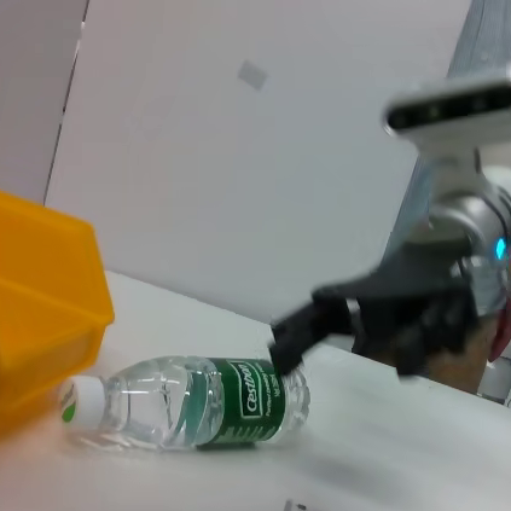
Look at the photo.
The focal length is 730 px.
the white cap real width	3 centimetres.
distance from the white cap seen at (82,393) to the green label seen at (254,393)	12 centimetres.
